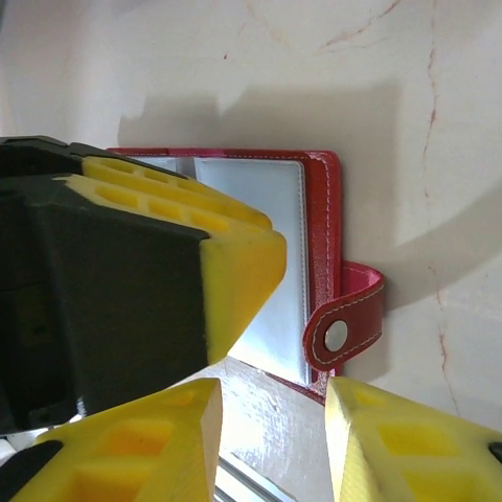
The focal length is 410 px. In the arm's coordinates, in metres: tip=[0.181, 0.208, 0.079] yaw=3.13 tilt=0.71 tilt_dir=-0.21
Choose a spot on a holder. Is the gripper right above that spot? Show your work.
Holder: pixel (323, 209)
Where the gripper would land: (383, 313)
Gap right in the image ≈ -0.029 m
Gap up in the image ≈ 0.029 m
Image right, in the arm's axes = (cos(yaw), sin(yaw)) = (cos(3.13), sin(3.13)) = (-1.000, 0.012)
Image up, in the arm's axes = (-sin(yaw), cos(yaw)) = (-0.012, -1.000)
Move = gap right × image right + gap up × image up = -0.029 × (-1.000, 0.012) + 0.029 × (-0.012, -1.000) = (0.029, -0.029) m
Target = tip + move = (0.181, 0.208) + (0.029, -0.029) = (0.210, 0.179) m
Distance to move = √(0.029² + (-0.029)²) = 0.041 m
Lined up (within 0.02 m)? 0.041 ≥ 0.02, so no
